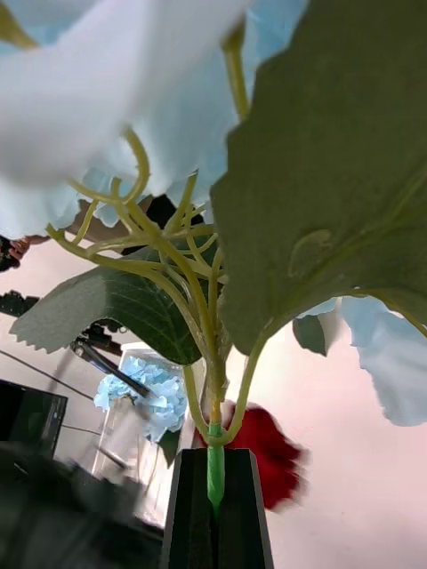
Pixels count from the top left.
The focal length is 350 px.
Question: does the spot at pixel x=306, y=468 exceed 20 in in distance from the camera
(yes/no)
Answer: no

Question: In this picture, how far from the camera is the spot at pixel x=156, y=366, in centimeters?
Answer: The camera is 75.9 cm from the spot at pixel x=156, y=366.

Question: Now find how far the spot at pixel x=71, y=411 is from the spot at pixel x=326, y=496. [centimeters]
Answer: My estimate is 195.0 cm.

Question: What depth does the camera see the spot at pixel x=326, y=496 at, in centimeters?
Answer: It's about 37.0 cm away.

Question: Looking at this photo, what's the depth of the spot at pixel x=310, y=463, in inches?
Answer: Maybe 15.8 in.

